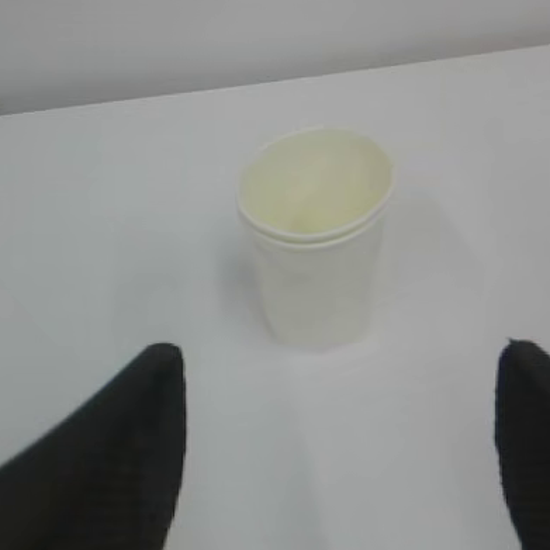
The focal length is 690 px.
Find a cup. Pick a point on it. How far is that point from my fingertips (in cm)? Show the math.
Where the fingertips would meet: at (343, 416), depth ≈ 12.0 cm
Cup: at (317, 189), depth ≈ 33.1 cm
Ahead = object depth - fingertip depth = 33.1 - 12.0 = 21.1 cm
Right of the fingertips ≈ -0.8 cm
Down from the fingertips ≈ -4.6 cm
Total distance = √(ahead² + right² + down²) = √(21.1² + (-0.8)² + (-4.6)²) = 21.6 cm
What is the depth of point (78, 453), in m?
0.084
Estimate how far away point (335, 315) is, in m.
0.301
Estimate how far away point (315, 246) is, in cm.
26.1
